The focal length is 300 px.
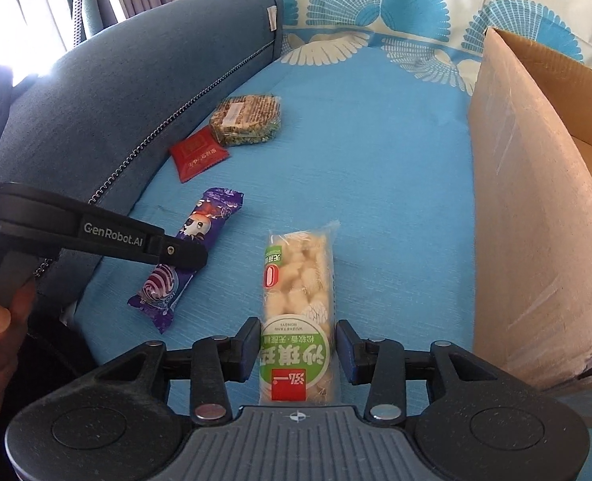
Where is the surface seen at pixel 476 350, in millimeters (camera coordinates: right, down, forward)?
(114, 69, 154)

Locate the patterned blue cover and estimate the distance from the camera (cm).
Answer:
[373,148], 28.5 cm

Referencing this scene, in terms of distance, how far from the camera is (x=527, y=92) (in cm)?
11.7

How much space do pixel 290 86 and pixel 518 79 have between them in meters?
0.317

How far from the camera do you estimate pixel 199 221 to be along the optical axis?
0.211 meters

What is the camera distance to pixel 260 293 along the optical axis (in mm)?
200

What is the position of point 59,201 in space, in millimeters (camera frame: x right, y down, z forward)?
(-88, -16, 85)

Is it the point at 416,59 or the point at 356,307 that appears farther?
the point at 416,59

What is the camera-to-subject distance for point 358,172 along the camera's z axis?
0.265m

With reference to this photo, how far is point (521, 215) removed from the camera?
12.5 centimetres

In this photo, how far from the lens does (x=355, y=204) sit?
242 mm

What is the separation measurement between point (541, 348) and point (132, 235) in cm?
18.3

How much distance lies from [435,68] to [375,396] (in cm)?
51.6

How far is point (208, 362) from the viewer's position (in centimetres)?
7.7

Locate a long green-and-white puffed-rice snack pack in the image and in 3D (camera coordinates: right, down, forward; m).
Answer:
(298, 291), at (0.001, 0.024, 0.140)

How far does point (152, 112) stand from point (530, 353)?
14.64 inches

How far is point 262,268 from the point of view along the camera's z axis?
21.3 centimetres

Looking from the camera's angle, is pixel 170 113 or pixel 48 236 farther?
pixel 170 113

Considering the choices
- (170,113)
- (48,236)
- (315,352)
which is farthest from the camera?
(170,113)
